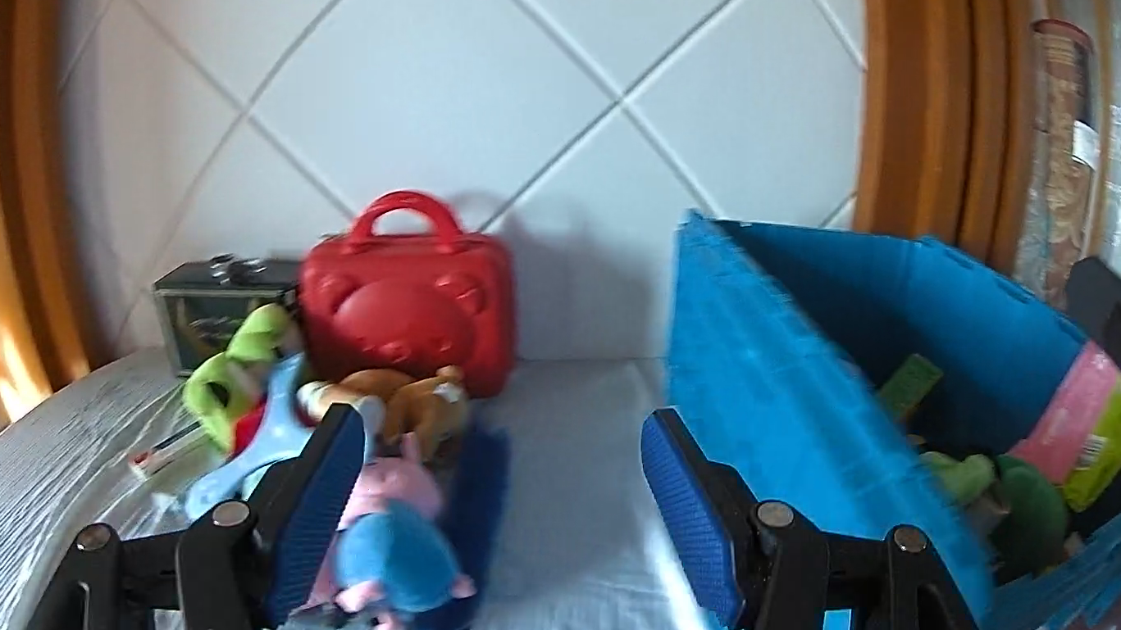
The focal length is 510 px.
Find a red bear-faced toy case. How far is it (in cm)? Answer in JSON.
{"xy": [424, 303], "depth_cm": 61.3}
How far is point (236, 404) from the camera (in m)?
0.53
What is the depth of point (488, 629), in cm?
36.1
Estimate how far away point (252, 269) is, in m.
0.70
